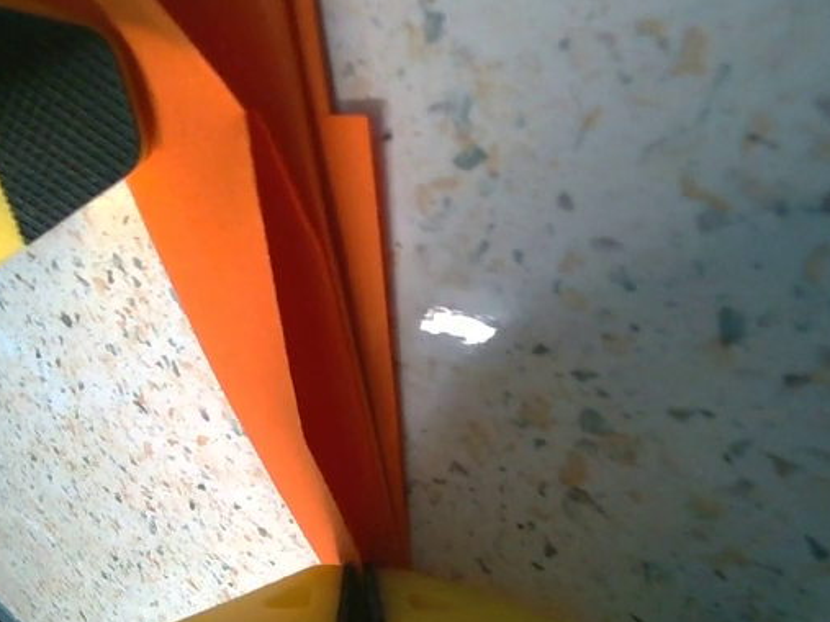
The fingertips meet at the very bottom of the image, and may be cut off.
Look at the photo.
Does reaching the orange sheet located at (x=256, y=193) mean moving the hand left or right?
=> left
